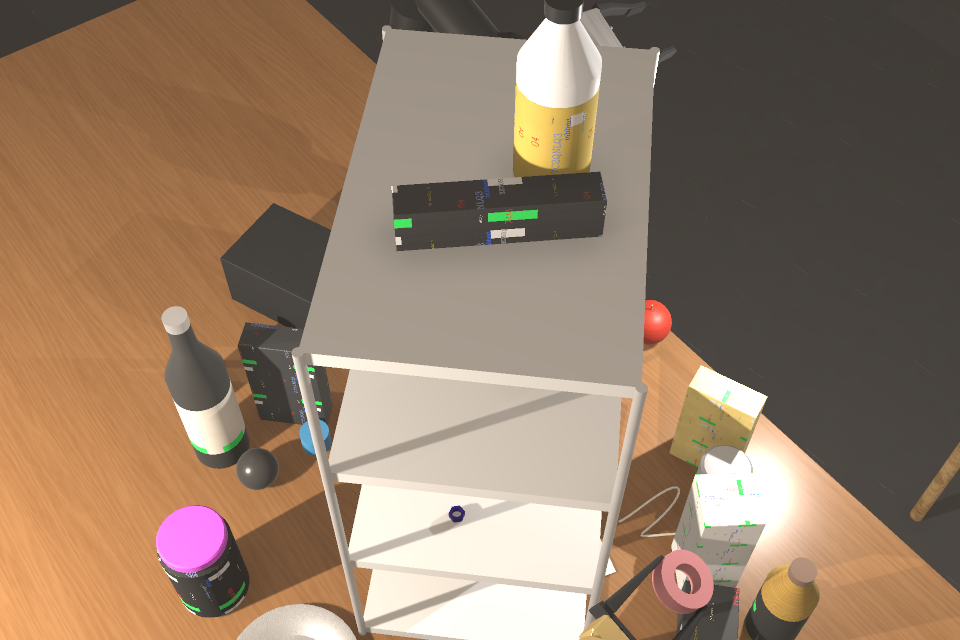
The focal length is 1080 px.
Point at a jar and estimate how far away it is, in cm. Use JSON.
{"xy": [202, 561], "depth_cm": 125.1}
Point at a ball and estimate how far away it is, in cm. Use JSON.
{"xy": [257, 468], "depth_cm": 143.3}
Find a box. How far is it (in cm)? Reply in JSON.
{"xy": [498, 211], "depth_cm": 90.0}
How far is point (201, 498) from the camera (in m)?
1.465
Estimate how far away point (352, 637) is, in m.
1.335
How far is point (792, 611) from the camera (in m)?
1.233
